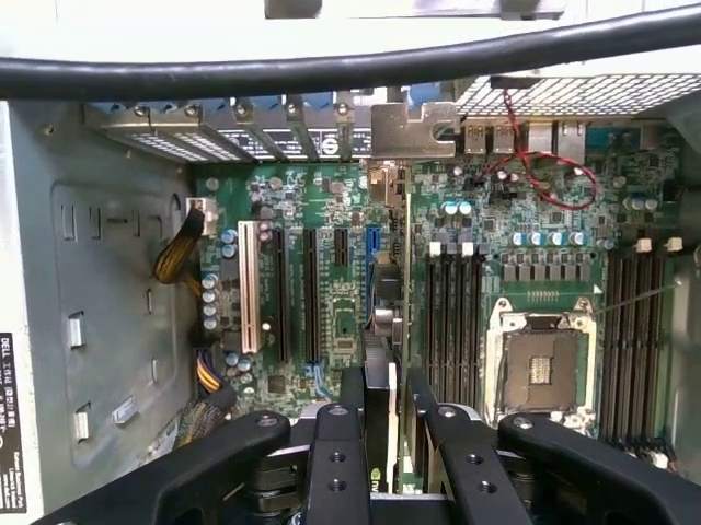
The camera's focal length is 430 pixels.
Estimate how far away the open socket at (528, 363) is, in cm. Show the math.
Actual span ≈ 7.6 cm
Edges: (486, 363), (595, 364)
Apparent span = √((595 - 486)² + (364 - 363)²) = 109 px
Depth = focal length × actual span / apparent span = 430 × 7.6 / 109 = 30.0 cm
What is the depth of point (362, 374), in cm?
14.4
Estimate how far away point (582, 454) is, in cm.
8.9
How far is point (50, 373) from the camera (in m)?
0.15
